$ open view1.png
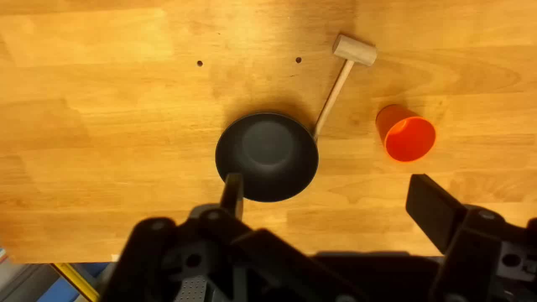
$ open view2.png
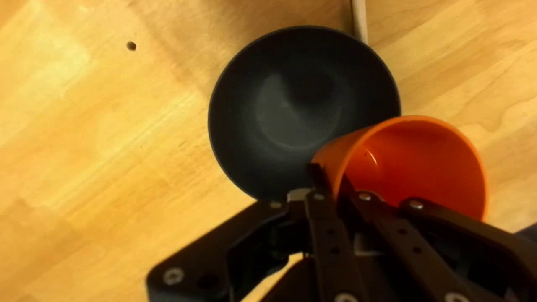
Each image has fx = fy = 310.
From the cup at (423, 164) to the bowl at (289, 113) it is 17.0 centimeters.
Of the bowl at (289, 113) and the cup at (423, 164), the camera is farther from the bowl.
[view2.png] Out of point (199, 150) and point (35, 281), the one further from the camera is point (35, 281).
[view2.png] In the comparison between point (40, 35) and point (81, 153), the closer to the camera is point (40, 35).
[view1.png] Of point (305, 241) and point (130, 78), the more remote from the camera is point (305, 241).
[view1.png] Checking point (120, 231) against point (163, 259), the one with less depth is point (163, 259).
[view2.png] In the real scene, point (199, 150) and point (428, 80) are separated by 25.9 centimeters, point to point.
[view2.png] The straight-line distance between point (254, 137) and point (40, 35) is 23.6 centimeters.
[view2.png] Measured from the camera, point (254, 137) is 33.6 centimeters away.
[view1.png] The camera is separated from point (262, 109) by 53.8 centimeters.
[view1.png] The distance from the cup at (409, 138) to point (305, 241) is 31.5 centimeters.
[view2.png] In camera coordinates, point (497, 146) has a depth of 35.0 centimeters.
